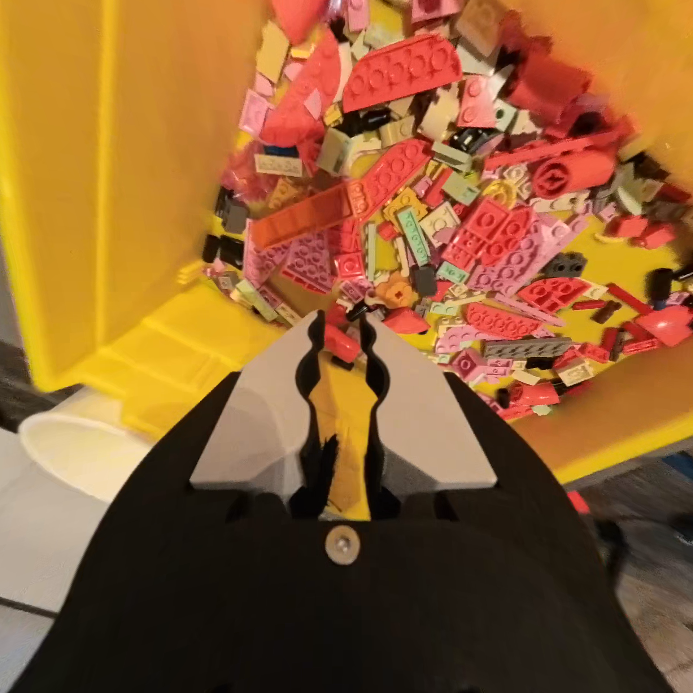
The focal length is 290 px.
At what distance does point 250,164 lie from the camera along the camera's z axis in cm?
14.7

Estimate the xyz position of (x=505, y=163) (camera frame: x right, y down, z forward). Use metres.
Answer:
(0.067, -0.077, 0.123)

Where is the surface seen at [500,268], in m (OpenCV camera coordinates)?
(0.083, -0.042, 0.156)

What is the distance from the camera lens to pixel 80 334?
0.124 metres

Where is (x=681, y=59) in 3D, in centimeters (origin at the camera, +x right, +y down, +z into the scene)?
(9.2, -7.9, 8.0)

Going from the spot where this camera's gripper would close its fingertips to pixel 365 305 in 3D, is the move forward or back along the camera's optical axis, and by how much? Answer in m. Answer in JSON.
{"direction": "forward", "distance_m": 0.031}

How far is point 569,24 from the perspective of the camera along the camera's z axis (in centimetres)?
9.2

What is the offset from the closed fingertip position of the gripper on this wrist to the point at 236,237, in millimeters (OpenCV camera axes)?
(-66, -51, 24)

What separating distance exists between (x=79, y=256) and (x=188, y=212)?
2.18 inches

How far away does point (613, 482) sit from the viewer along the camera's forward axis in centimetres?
134.2

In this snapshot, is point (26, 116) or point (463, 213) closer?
point (26, 116)

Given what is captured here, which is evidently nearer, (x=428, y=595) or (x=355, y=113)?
(x=428, y=595)

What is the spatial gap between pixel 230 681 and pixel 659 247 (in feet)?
0.736

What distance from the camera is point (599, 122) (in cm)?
11.6

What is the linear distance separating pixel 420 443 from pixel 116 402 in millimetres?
142

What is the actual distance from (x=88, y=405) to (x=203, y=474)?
109mm

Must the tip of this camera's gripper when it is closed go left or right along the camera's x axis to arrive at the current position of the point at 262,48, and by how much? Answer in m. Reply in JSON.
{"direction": "left", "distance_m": 0.035}

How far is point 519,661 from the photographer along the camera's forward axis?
0.039 m

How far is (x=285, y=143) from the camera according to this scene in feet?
0.449

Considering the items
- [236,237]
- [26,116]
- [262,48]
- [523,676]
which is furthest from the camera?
[236,237]

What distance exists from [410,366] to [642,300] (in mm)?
162

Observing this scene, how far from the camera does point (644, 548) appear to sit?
62.22 inches

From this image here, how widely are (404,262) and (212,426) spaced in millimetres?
128

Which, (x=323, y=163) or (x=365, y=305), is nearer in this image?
(x=323, y=163)

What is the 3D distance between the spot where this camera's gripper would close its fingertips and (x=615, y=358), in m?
0.174

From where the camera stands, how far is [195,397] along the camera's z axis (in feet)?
0.492

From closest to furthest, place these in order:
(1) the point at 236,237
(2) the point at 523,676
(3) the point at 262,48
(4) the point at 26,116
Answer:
(2) the point at 523,676
(4) the point at 26,116
(3) the point at 262,48
(1) the point at 236,237
